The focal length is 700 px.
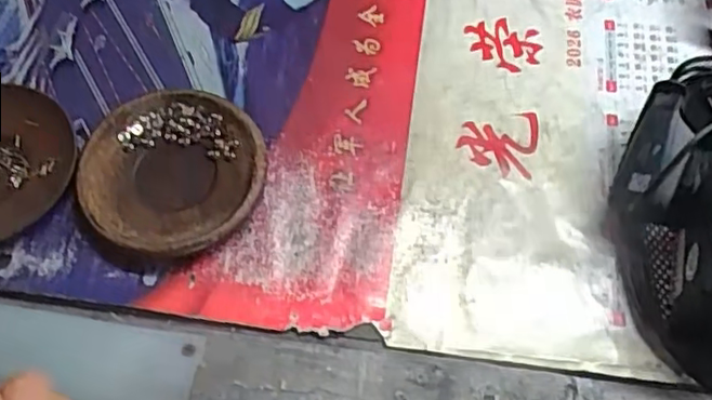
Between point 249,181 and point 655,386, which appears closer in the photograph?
point 655,386

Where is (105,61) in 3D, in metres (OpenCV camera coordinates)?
(-0.171, -0.095, 0.475)

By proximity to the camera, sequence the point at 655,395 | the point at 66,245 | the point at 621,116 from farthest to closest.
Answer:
the point at 621,116 → the point at 66,245 → the point at 655,395

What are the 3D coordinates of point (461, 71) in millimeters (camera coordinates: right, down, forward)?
(71, -86, 467)

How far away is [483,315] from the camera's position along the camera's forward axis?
38.9 centimetres

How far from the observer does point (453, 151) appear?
441 mm

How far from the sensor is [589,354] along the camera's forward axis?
14.94 inches

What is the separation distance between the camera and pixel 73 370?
1.224 feet

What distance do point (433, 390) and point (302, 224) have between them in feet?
0.404

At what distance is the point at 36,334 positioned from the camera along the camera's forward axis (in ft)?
1.255

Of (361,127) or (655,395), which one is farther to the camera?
(361,127)

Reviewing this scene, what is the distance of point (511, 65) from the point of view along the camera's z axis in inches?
18.56

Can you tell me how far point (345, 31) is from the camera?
484 millimetres

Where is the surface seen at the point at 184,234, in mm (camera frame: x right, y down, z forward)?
(-100, 20, 403)

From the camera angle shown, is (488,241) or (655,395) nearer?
(655,395)

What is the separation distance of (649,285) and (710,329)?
39 mm

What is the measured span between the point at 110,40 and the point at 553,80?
0.304m

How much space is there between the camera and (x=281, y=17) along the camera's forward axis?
483mm

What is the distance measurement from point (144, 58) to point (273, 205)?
5.82 inches

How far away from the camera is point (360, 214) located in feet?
1.375

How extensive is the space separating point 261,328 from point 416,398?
0.093 m

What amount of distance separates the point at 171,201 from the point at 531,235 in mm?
218

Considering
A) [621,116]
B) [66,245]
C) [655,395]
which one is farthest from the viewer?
[621,116]
